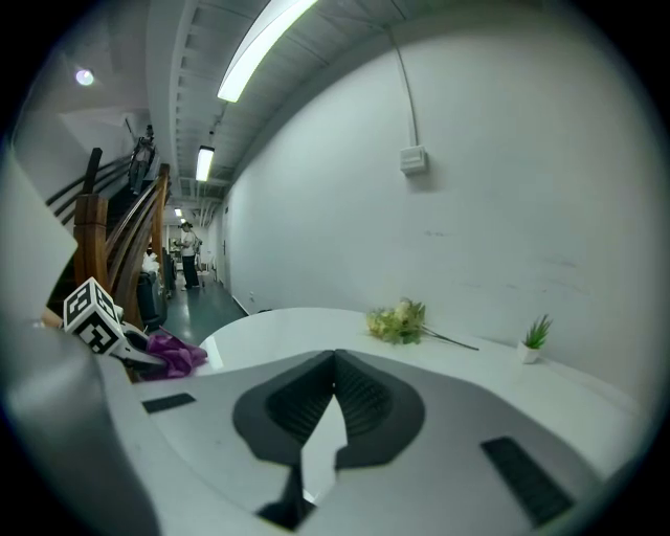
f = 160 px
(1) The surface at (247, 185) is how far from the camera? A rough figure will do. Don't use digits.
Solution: One hundred seventy-seven centimetres
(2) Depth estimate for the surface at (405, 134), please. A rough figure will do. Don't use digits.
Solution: Forty-eight centimetres
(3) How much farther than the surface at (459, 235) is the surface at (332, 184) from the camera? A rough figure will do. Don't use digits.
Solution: Thirty-four centimetres
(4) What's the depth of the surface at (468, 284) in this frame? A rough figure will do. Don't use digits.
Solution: Forty centimetres
